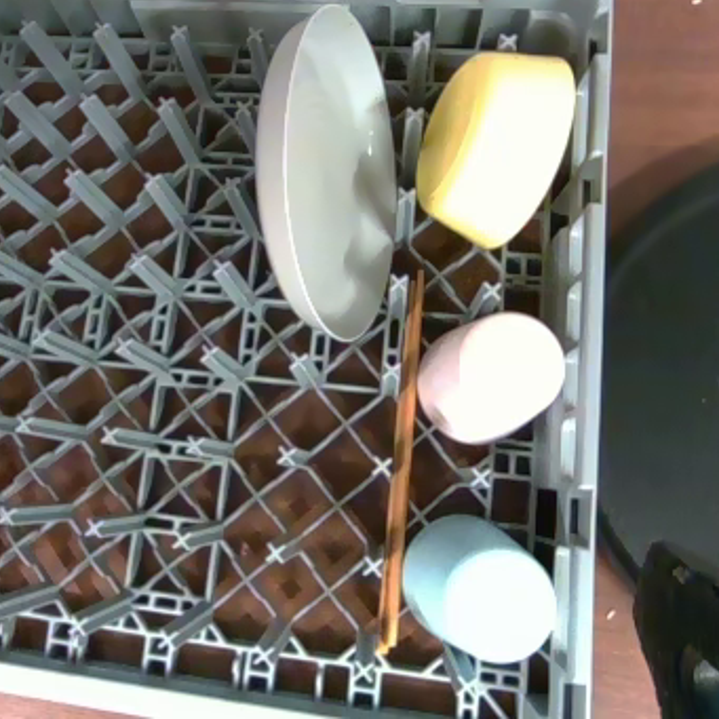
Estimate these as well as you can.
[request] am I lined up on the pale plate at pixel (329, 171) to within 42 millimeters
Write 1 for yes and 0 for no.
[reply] 1
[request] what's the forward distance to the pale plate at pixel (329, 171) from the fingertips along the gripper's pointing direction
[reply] 360 millimeters
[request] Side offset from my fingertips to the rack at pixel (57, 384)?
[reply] 179 millimeters left
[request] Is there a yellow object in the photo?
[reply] Yes, there is.
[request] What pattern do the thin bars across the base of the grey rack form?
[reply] A crisscross lattice
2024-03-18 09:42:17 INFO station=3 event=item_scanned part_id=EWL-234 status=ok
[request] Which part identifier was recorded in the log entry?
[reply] The recorded part identifier was EWL-234.
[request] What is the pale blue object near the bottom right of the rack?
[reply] A cup
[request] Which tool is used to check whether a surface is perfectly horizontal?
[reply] A spirit level
